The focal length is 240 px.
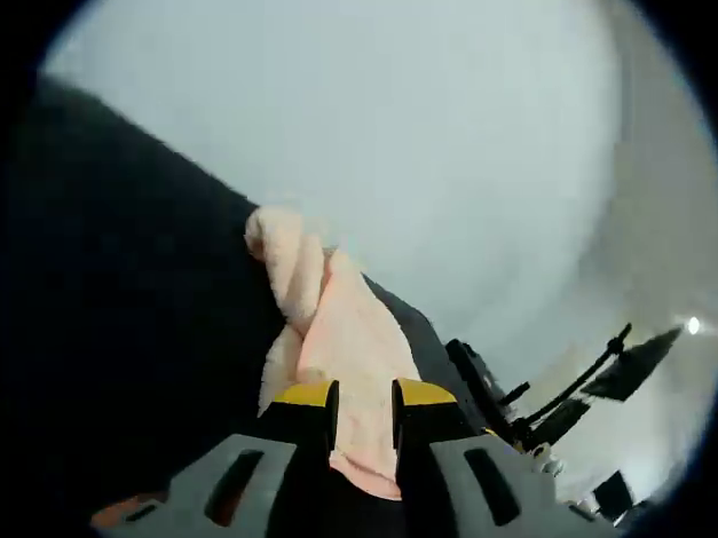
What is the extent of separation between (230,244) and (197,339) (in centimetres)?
11.1

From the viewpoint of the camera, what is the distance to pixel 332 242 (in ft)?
1.586

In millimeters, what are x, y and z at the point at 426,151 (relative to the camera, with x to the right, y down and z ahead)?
(128, -224, 411)

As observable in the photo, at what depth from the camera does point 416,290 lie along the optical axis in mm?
739

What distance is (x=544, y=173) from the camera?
1.996 ft

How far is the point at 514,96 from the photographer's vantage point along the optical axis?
36.4 centimetres

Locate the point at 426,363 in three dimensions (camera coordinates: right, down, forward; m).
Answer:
(0.140, 0.196, 0.464)

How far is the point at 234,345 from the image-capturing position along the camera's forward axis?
13.6cm

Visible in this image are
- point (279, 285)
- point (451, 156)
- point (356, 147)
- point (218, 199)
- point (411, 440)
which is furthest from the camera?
point (451, 156)

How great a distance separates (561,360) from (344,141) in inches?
95.46

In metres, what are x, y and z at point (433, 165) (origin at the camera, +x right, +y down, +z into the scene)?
(0.149, -0.209, 0.440)

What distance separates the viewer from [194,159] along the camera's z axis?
10.23 inches

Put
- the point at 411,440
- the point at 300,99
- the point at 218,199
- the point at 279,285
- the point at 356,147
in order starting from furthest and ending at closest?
the point at 356,147, the point at 300,99, the point at 218,199, the point at 279,285, the point at 411,440

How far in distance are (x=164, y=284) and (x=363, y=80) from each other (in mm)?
353

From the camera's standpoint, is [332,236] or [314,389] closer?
[314,389]

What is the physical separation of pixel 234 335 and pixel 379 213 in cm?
39.4

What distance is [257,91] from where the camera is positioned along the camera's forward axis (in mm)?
235

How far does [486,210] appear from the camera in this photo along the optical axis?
2.005 ft

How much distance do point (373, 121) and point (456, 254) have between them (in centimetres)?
49.3

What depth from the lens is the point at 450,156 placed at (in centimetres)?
43.7

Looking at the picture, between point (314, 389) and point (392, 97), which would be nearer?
point (314, 389)

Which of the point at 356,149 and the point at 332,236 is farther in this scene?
the point at 332,236

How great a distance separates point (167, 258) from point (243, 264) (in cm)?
7.8
